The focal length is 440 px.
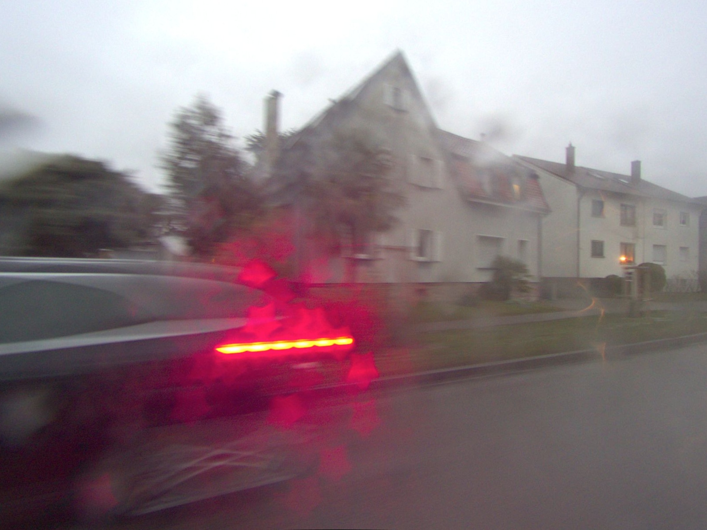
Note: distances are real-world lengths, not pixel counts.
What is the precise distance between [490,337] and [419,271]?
348 inches

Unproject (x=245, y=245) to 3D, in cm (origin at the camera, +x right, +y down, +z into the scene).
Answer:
(-306, -54, 1228)

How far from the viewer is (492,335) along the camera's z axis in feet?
30.4

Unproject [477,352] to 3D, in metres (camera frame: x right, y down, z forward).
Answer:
(2.15, 1.47, 7.66)

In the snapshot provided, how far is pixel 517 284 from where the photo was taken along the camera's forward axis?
20.0 metres

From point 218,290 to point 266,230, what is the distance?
370 inches

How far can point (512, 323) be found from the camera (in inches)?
439

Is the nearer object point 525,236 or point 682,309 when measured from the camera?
point 682,309

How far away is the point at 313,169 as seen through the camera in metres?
14.5

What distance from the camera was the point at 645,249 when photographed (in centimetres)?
3466

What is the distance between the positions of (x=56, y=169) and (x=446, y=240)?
550 inches

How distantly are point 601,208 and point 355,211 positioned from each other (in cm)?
2690

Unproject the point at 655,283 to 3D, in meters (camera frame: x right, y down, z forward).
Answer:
(21.58, 1.27, 31.73)

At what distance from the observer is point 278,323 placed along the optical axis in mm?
3111

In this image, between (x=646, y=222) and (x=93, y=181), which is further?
(x=646, y=222)

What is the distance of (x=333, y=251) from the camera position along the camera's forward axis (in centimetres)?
1487

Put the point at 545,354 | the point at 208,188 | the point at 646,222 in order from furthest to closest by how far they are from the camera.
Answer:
1. the point at 646,222
2. the point at 208,188
3. the point at 545,354

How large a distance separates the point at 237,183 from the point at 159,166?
95.9 inches

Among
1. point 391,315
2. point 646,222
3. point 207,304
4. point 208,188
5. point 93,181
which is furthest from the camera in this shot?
point 646,222

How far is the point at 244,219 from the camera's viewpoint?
477 inches

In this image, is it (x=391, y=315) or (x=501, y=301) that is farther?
(x=501, y=301)

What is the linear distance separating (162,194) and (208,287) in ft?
32.0

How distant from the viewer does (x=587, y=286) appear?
29923 millimetres
